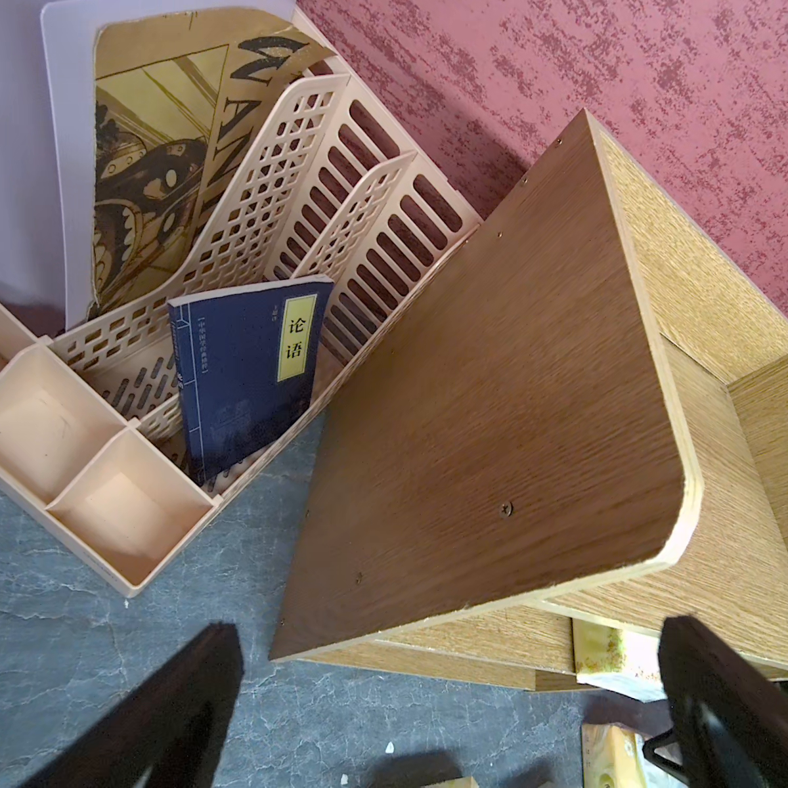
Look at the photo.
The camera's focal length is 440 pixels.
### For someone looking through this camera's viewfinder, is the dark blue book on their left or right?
left

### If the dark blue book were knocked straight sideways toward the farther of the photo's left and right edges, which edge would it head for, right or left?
right

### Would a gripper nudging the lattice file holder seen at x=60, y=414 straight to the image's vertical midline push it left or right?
right

